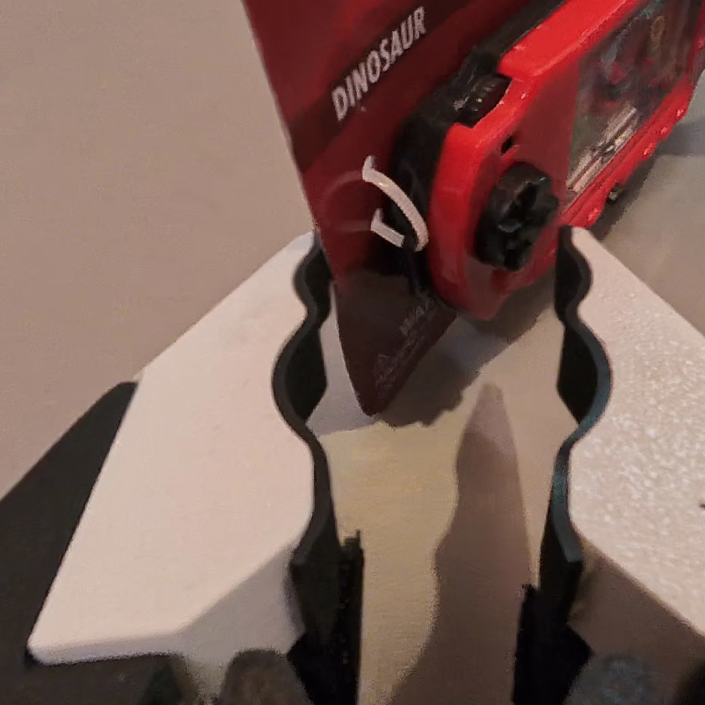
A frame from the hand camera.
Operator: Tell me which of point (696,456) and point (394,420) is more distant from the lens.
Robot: point (394,420)
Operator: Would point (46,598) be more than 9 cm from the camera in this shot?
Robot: nope
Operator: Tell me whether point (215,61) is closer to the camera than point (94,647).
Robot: nope
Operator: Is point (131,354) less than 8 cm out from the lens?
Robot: nope
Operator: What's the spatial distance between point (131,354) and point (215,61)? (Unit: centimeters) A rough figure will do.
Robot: 11 cm
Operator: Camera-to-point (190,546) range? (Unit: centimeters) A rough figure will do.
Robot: 7 cm
